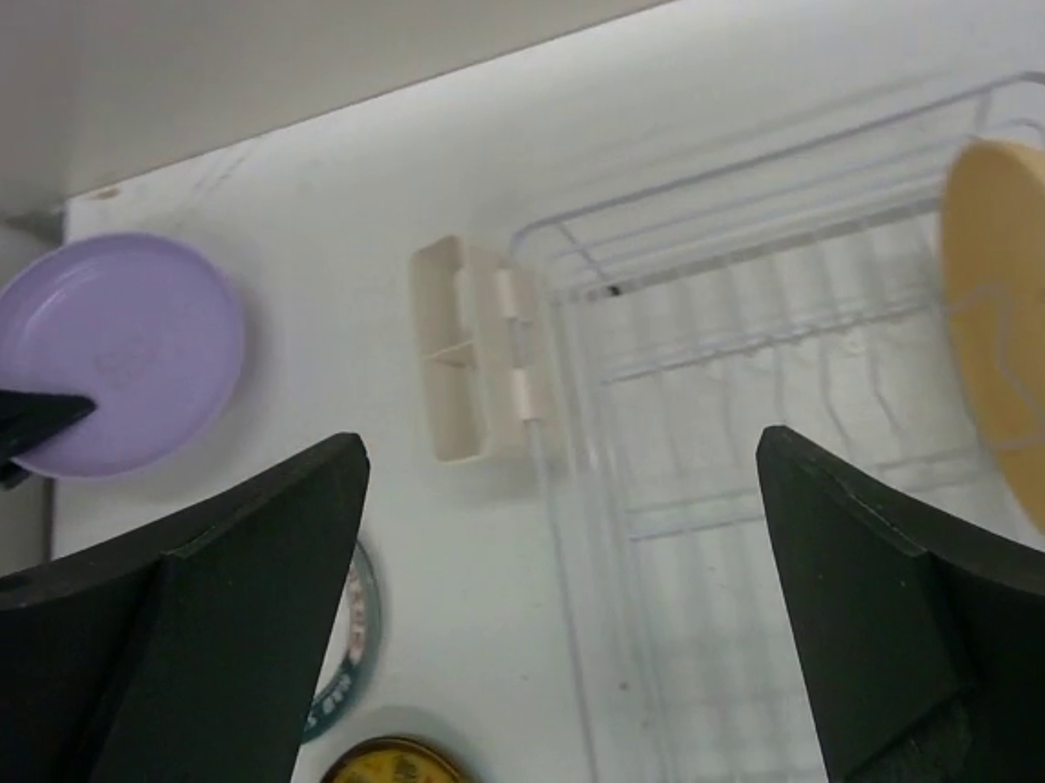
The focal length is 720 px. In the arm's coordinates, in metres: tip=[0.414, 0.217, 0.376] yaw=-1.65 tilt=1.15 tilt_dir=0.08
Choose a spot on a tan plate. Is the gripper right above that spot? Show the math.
Tan plate: pixel (1022, 328)
Spot straight below the gripper: (761, 502)
Error right in the image ≈ 0.137 m
Error up in the image ≈ 0.070 m
Image right, in the arm's axes = (cos(yaw), sin(yaw)) = (cos(-1.65), sin(-1.65)) = (-0.079, -0.997)
Image up, in the arm's axes = (-sin(yaw), cos(yaw)) = (0.997, -0.079)
Move = error right × image right + error up × image up = 0.137 × (-0.079, -0.997) + 0.070 × (0.997, -0.079) = (0.059, -0.142) m
Target = tip + move = (0.414, 0.217) + (0.059, -0.142) = (0.473, 0.075) m
Length of the move = √(0.059² + (-0.142)²) = 0.154 m
Lined up (within 0.02 m)? 0.154 ≥ 0.02, so no
